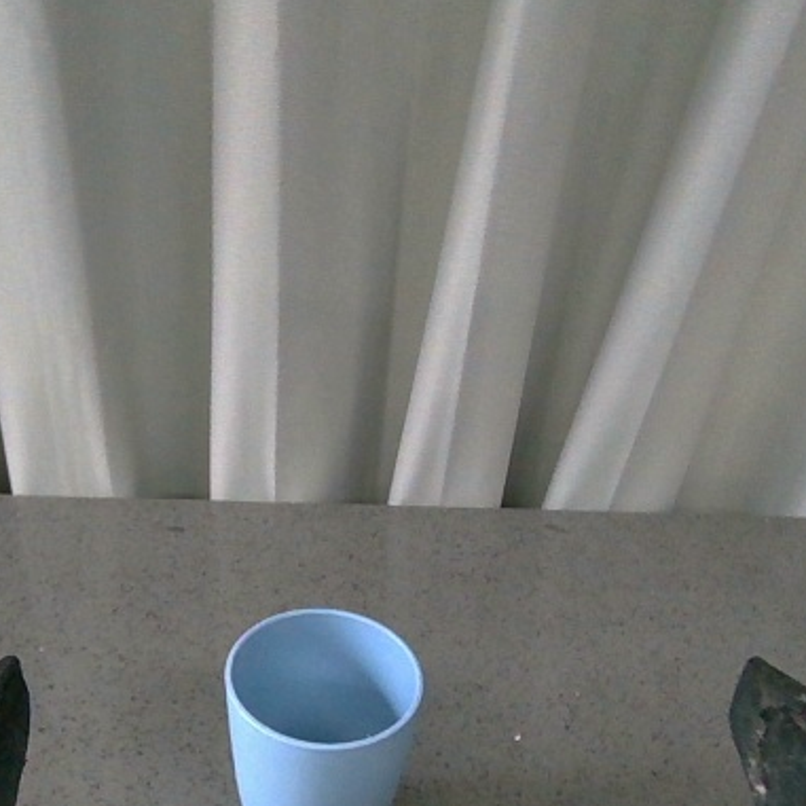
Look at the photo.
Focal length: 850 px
Compute the distance along the gripper's forward axis from the finger tips to the cup near (324, 684).
217 millimetres in the pointing direction.
